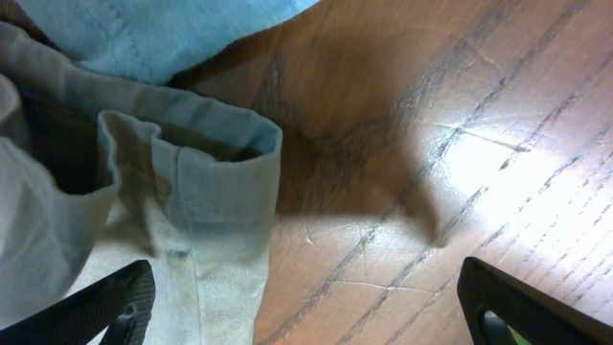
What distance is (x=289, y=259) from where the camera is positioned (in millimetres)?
109

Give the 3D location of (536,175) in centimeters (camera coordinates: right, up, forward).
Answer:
(7.2, -0.1, 9.4)

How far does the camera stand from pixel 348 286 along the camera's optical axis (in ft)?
0.372

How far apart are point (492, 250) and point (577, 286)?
3.7 cm

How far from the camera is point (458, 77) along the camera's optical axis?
0.083 metres

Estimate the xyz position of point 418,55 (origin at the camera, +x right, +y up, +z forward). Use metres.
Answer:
(0.030, 0.031, 0.082)

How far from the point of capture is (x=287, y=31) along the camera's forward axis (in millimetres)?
80

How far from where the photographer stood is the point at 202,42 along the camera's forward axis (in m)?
0.078

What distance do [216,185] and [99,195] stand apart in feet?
0.109

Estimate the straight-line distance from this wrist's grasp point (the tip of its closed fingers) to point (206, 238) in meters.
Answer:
0.033

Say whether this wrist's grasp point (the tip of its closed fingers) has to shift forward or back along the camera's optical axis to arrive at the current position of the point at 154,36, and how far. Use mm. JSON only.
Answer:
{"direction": "back", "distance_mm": 17}

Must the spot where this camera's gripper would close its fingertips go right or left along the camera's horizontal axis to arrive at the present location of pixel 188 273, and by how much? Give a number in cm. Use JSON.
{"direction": "left", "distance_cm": 3.9}

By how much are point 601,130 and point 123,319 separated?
145 millimetres

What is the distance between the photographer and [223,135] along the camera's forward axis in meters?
0.090

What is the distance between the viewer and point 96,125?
0.088 m

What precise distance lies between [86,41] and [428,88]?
0.299ft

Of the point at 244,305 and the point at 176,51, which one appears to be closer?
the point at 176,51

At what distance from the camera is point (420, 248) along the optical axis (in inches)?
4.17

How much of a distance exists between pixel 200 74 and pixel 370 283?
9.0cm

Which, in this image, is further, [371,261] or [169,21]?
[371,261]

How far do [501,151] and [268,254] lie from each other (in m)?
0.080

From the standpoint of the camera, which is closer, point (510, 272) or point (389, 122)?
point (389, 122)

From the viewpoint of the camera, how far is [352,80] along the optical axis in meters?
0.085

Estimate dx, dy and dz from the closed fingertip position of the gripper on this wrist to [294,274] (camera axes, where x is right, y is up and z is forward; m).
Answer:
(-0.003, -0.002, 0.017)

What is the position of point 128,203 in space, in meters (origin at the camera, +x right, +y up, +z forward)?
(-0.054, -0.010, 0.095)
